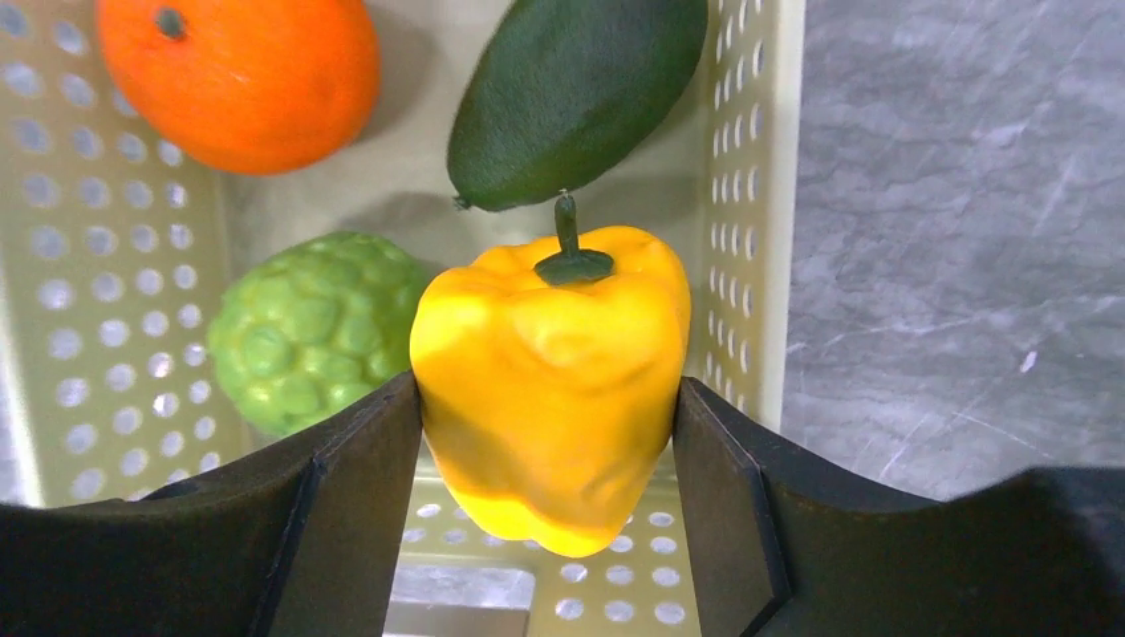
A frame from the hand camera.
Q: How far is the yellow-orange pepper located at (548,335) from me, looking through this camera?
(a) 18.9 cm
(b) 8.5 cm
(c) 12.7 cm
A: (c)
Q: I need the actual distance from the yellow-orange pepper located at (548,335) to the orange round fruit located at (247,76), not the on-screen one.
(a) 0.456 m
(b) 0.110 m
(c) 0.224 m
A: (b)
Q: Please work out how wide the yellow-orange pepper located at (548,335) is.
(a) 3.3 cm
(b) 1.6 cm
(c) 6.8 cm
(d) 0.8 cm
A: (c)
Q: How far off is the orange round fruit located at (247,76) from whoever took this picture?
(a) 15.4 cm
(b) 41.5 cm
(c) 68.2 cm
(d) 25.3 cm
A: (a)
